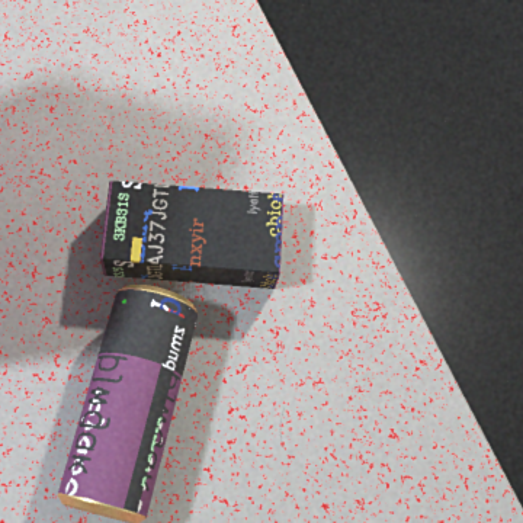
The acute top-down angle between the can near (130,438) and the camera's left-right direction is 78°.
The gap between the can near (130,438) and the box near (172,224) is 17 mm.
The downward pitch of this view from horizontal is 69°.
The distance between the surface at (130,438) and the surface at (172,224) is 141 mm.
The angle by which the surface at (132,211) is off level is 0°.
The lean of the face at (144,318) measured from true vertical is 85°.
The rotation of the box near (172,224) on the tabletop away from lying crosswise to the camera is 3°.
